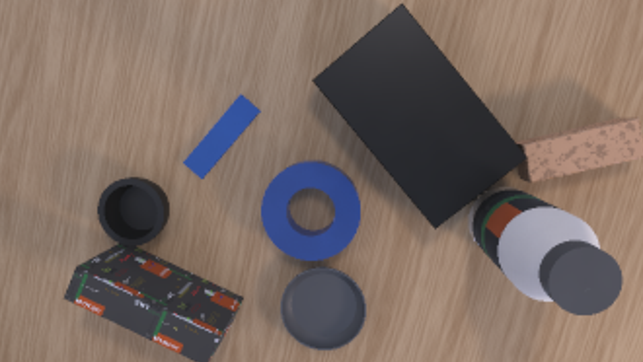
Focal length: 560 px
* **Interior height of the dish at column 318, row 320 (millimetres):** 8
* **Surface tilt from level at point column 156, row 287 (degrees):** 90
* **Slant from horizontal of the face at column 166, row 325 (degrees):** 1
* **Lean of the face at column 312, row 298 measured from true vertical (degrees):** 90
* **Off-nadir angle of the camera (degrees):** 8
